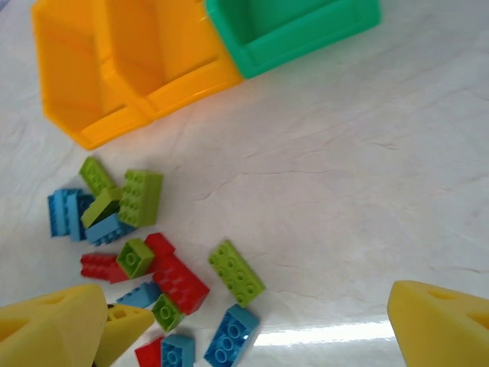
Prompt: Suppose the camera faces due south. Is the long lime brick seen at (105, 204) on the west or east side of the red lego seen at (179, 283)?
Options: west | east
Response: east

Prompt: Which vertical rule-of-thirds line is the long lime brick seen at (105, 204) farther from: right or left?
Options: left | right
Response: right

